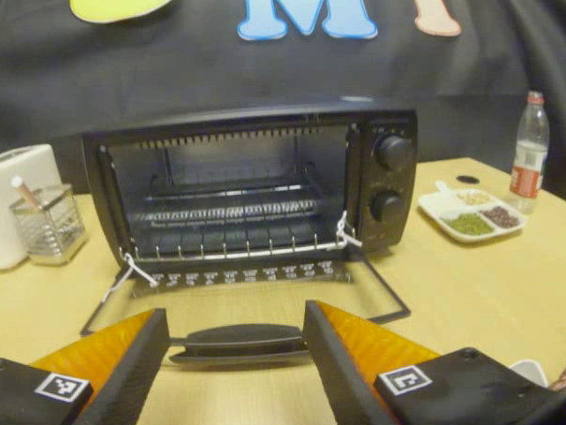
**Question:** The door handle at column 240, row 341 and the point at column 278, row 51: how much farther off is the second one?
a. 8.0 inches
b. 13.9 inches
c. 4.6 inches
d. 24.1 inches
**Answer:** b

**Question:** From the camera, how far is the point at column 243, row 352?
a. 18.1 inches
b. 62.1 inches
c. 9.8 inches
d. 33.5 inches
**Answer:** c

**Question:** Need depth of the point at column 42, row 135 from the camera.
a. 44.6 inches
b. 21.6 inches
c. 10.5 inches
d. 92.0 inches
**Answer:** b

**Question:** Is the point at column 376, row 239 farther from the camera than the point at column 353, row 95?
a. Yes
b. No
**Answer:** b

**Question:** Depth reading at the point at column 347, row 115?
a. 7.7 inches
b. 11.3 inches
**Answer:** b

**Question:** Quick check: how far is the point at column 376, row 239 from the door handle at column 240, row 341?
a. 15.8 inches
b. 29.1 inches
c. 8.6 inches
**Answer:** c

